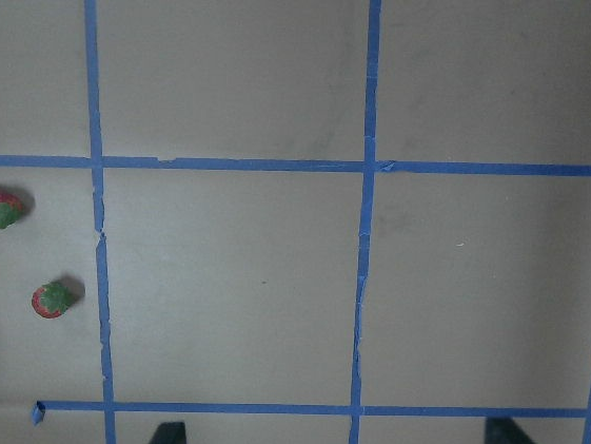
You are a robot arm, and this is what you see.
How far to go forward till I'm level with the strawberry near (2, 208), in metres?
0.265
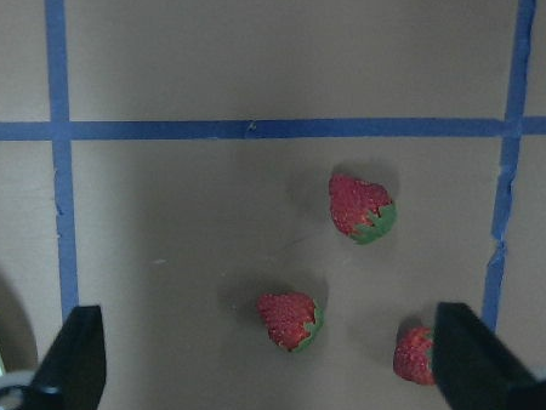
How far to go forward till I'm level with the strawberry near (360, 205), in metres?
0.126
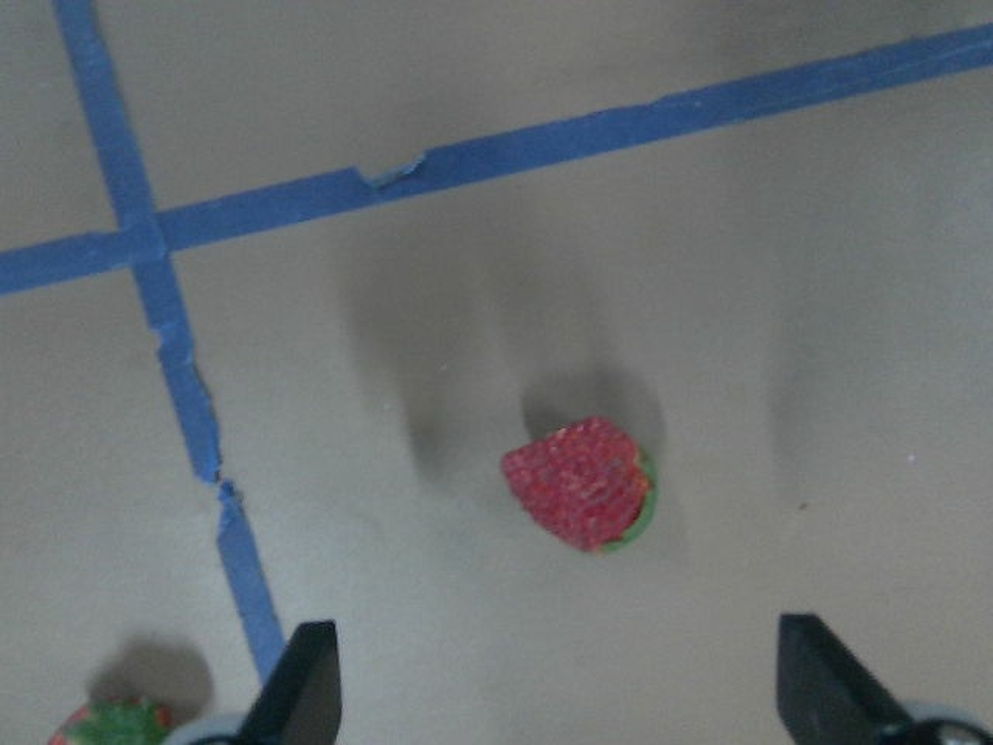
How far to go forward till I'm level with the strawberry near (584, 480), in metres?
0.009
